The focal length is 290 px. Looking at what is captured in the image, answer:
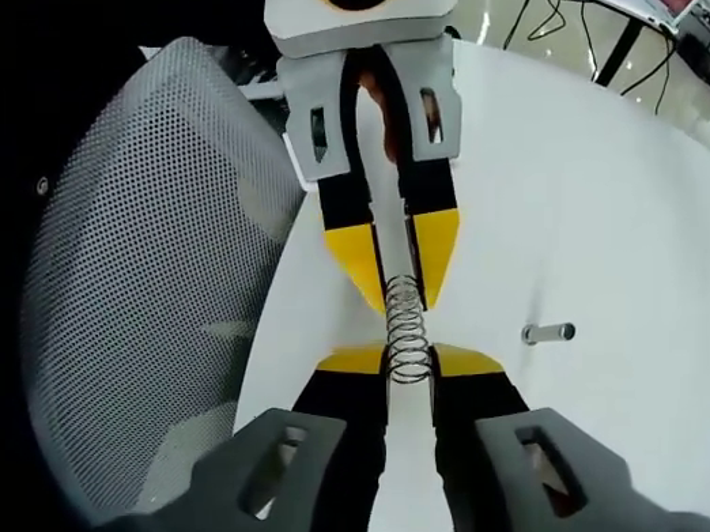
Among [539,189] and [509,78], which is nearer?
[539,189]

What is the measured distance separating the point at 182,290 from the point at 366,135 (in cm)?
22.6

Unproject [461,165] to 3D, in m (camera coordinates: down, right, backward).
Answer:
(-0.097, 0.102, -0.253)

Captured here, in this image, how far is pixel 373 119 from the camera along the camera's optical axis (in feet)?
0.919

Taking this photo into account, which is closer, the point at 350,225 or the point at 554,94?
the point at 350,225

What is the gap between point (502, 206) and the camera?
235mm

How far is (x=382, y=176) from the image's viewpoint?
257 millimetres

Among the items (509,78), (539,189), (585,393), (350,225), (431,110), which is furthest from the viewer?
(509,78)

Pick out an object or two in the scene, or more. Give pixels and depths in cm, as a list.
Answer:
- pin [550,332]: 16.2 cm

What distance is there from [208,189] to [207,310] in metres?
0.098

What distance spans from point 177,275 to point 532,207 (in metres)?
0.311

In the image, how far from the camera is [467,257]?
0.226 metres

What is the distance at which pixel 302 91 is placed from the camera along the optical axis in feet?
0.351

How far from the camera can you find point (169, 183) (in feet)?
0.544

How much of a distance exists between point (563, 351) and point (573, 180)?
0.181 metres

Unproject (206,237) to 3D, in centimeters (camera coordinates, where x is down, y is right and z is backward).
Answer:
(-1.9, -11.8, -20.5)

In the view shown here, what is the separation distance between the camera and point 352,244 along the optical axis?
13.3 centimetres

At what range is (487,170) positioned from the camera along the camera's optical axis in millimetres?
248
